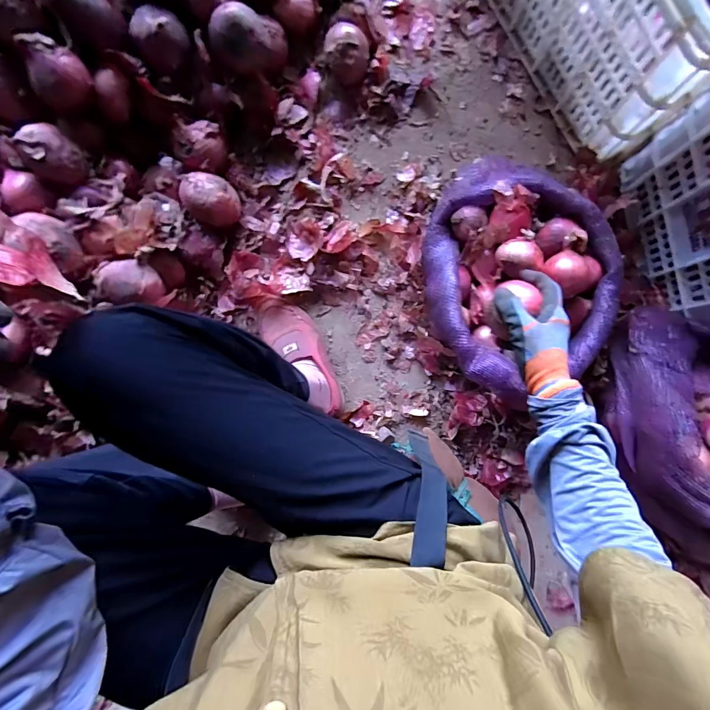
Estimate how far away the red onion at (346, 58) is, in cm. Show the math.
Endpoints: (345, 21), (345, 87)
Real size: about 11.3 cm
Apparent size = 87 - 21 = 66 px
Focal length: about 380 px
Distance = focal length * real size / apparent size = 380 * 11.3 / 66 = 65.1 cm
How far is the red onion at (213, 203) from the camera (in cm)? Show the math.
Endpoints: (179, 200), (240, 200)
Real size: about 10.4 cm
Apparent size = 240 - 179 = 61 px
Distance = focal length * real size / apparent size = 380 * 10.4 / 61 = 64.8 cm
